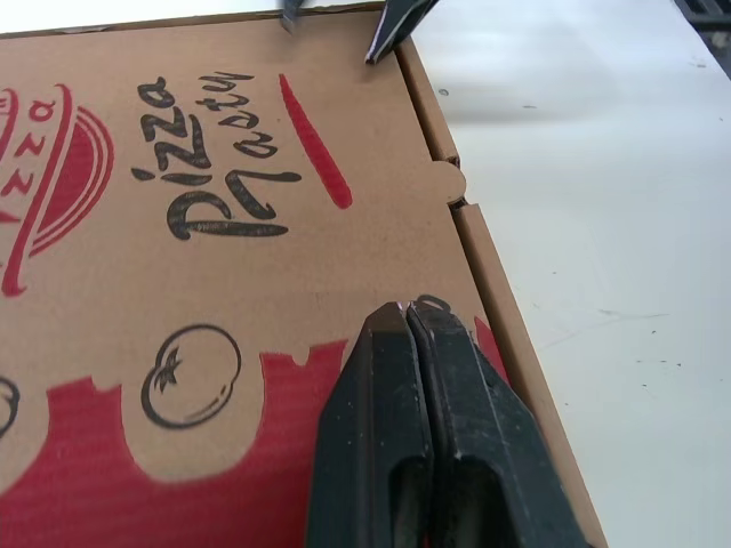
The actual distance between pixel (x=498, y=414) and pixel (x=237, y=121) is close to 11.5 centimeters.
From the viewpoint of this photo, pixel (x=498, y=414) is 6.1 centimeters away.
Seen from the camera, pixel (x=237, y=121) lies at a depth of 13.6 centimeters.
